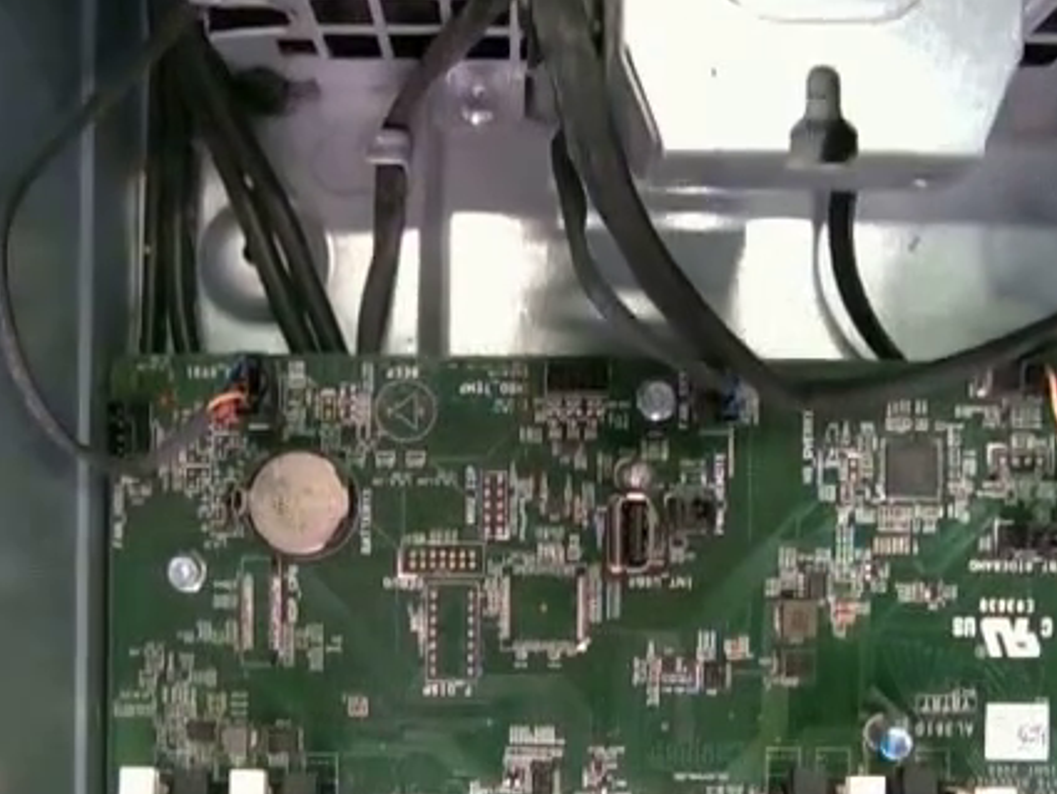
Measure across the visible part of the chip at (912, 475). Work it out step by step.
Actual size: about 1.3 cm
Edge pixels: (912, 436), (912, 499)
Size in pixels = 499 - 436 = 63 px
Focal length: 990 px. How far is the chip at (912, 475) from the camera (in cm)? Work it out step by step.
Depth = focal length * actual size / size in pixels = 990 * 1.3 / 63 = 20.4 cm
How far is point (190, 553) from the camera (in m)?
0.199
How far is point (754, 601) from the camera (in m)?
0.199
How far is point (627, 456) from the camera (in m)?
0.199
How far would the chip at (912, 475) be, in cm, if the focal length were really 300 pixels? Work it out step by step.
Depth = focal length * actual size / size in pixels = 300 * 1.3 / 63 = 6.2 cm
